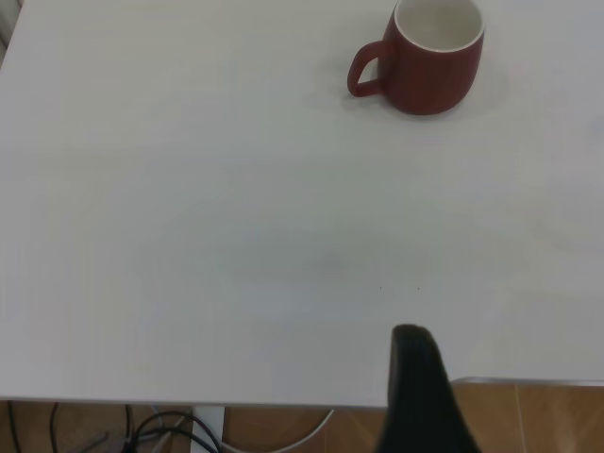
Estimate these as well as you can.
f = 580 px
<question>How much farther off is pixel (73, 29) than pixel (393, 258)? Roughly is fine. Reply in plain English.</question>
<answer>Roughly 12 centimetres.</answer>
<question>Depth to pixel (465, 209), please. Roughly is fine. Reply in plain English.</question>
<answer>About 51 centimetres.</answer>
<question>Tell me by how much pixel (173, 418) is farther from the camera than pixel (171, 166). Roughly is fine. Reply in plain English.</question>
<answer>Estimated 63 centimetres.</answer>
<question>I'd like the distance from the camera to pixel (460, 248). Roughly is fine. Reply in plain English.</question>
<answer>Around 49 centimetres.</answer>
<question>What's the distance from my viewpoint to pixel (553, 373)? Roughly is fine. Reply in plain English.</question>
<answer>Estimated at 44 centimetres.</answer>
